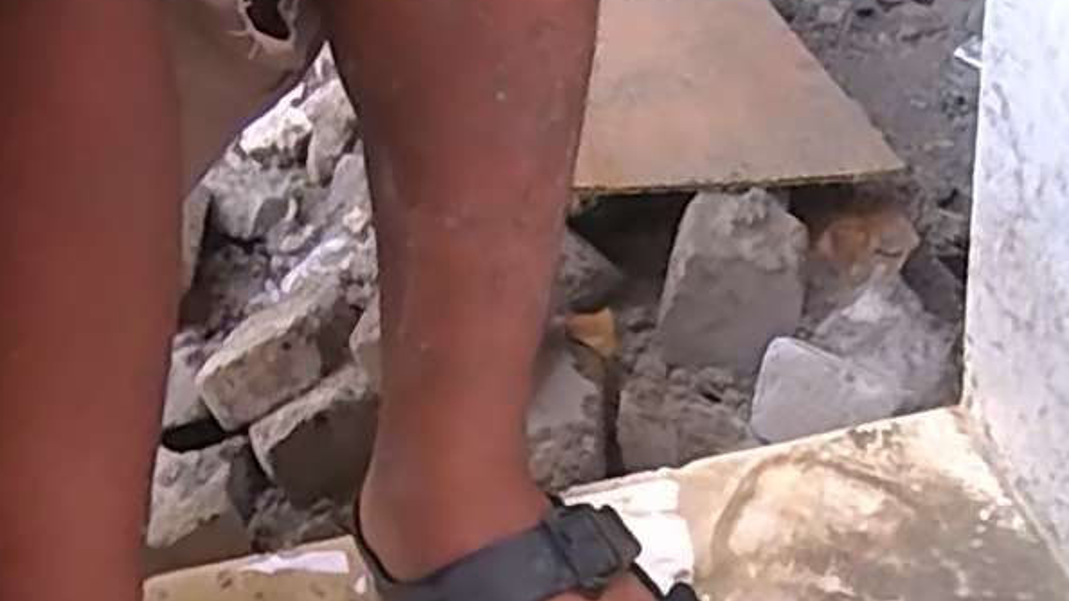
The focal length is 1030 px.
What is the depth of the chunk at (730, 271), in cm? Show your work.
Endpoints: (733, 191), (734, 373)
Real span ≈ 11.5 cm
Span in pixels = √((734 − 733)² + (373 − 191)²) = 182 px
Depth = focal length × real span / span in pixels = 1030 × 11.5 / 182 = 65.1 cm
